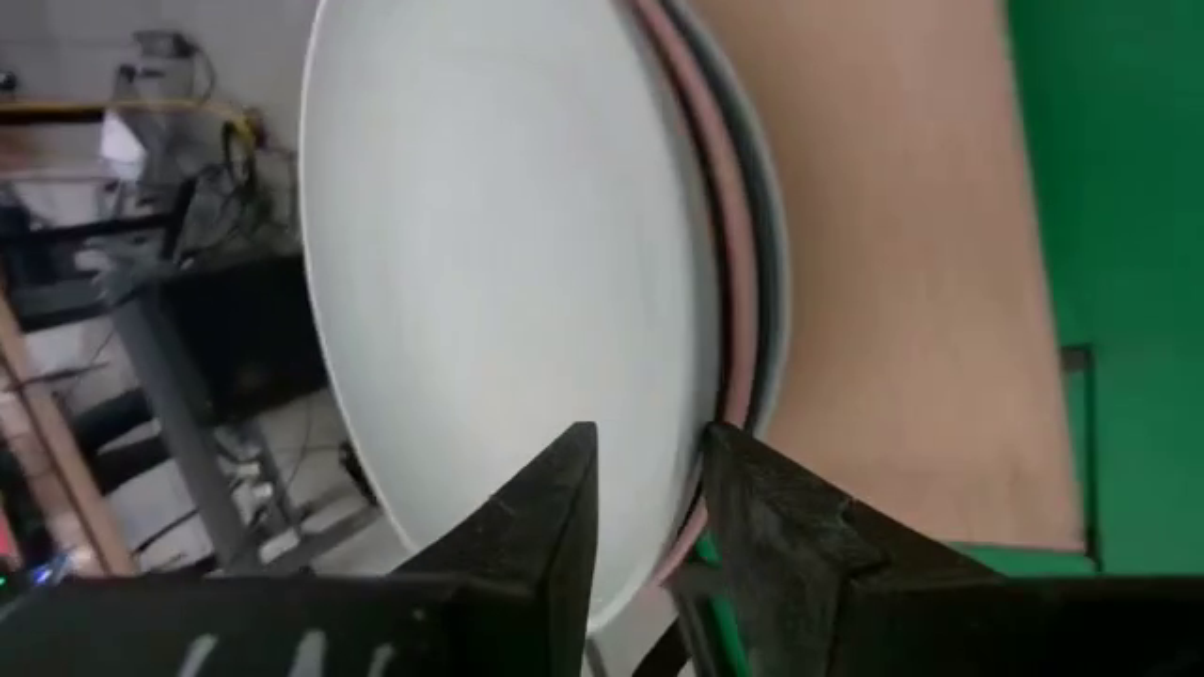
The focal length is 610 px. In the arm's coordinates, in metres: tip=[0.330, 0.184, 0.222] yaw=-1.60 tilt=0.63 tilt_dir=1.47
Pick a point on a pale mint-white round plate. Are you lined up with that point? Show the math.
Pale mint-white round plate: pixel (501, 283)
Where the gripper would land if lowered vertically: (700, 423)
Gap right in the image ≈ -0.090 m
Gap up in the image ≈ 0.011 m
Image right, in the arm's axes = (cos(yaw), sin(yaw)) = (cos(-1.60), sin(-1.60)) = (-0.029, -1.000)
Image up, in the arm's axes = (-sin(yaw), cos(yaw)) = (1.000, -0.029)
Move = gap right × image right + gap up × image up = -0.090 × (-0.029, -1.000) + 0.011 × (1.000, -0.029) = (0.014, 0.090) m
New position = tip + move = (0.330, 0.184) + (0.014, 0.090) = (0.344, 0.274) m
Distance to move = √(0.014² + 0.090²) = 0.091 m
Lined up (within 0.02 m)? 0.091 ≥ 0.02, so no
